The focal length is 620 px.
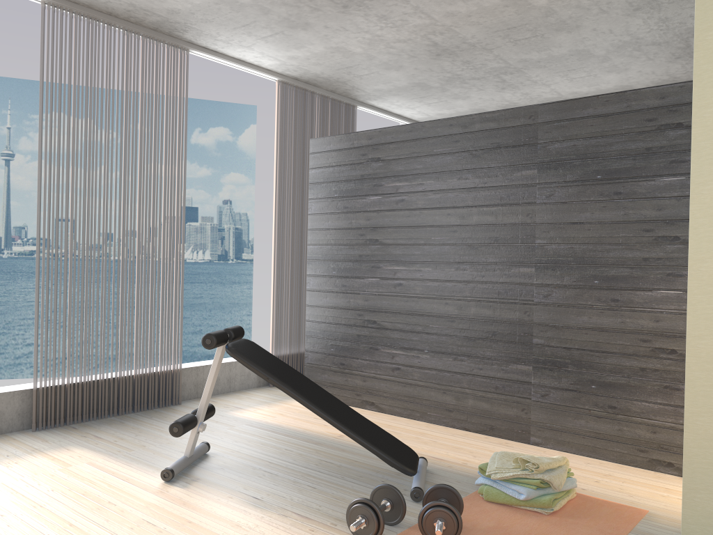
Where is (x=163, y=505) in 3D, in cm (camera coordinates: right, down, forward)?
(-87, 108, 279)

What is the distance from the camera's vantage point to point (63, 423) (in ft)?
13.3

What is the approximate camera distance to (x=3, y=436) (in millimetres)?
3802

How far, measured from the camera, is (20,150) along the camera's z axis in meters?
30.2

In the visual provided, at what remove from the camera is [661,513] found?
283cm

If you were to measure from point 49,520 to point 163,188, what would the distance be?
103 inches

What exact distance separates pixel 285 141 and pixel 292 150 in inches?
4.4

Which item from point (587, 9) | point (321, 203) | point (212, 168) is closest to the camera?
point (587, 9)

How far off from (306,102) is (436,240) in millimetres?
2203

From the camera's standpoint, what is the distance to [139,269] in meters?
4.46

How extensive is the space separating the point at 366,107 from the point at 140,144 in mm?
2652

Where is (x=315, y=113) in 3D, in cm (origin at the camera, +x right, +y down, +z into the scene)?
(-39, -145, 585)

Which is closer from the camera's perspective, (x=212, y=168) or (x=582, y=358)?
(x=582, y=358)

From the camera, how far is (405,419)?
445 centimetres

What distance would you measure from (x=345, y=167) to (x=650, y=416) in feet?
9.12

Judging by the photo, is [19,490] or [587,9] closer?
[19,490]

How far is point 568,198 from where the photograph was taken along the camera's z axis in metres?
3.75

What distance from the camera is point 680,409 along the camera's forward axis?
3347mm

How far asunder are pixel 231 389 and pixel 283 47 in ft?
9.23

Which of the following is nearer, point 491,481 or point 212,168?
point 491,481

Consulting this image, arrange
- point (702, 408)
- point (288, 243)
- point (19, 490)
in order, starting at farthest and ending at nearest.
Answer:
point (288, 243), point (19, 490), point (702, 408)

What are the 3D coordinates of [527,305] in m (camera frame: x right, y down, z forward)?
(1.08, 0.24, 3.91)

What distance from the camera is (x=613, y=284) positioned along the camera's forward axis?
3.58 metres
